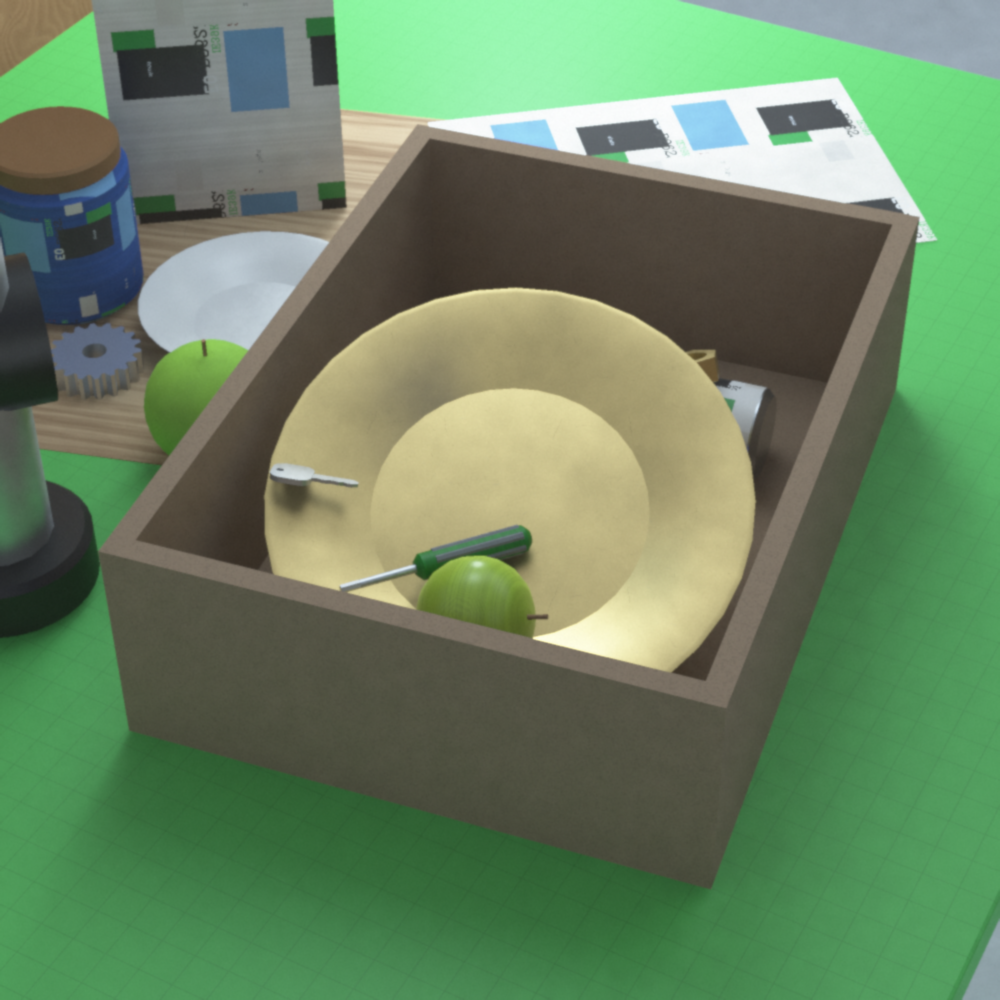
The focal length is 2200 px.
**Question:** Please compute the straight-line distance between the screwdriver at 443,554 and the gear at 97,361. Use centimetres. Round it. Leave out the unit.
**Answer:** 32

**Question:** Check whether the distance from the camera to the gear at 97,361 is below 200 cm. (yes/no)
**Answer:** yes

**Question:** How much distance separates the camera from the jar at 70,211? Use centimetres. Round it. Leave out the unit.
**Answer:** 130

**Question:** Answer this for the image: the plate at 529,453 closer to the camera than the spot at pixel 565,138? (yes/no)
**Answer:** yes

